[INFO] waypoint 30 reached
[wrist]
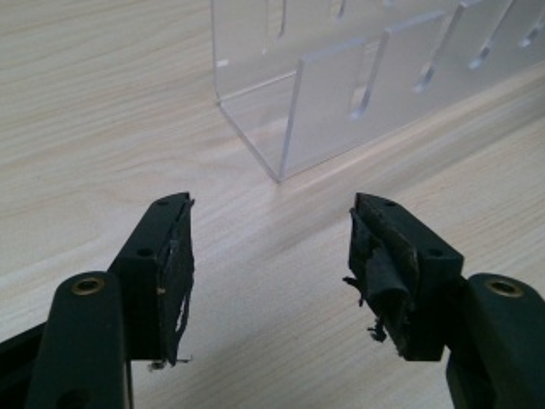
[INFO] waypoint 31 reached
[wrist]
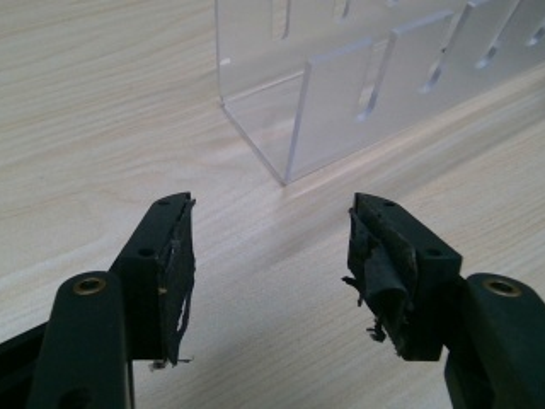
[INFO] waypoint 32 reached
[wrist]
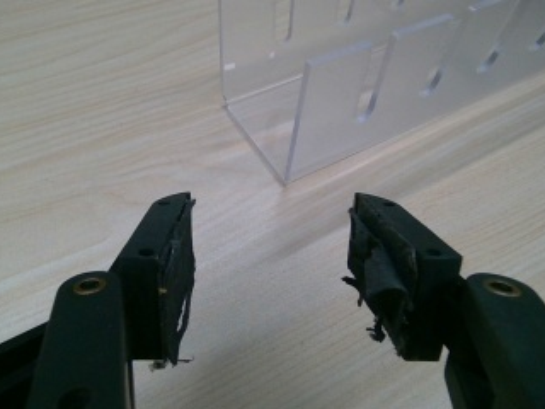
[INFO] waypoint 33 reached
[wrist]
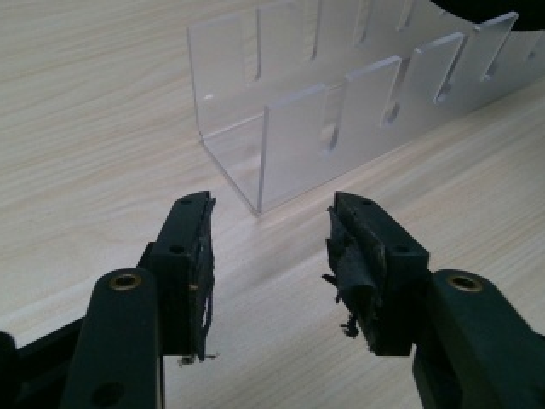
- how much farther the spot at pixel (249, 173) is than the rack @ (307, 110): 2.4 inches
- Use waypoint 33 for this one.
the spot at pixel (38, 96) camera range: 9.4 inches
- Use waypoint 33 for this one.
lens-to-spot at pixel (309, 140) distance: 6.5 inches
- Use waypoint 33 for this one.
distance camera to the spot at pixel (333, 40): 8.8 inches
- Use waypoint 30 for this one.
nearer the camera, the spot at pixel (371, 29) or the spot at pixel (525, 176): the spot at pixel (525, 176)
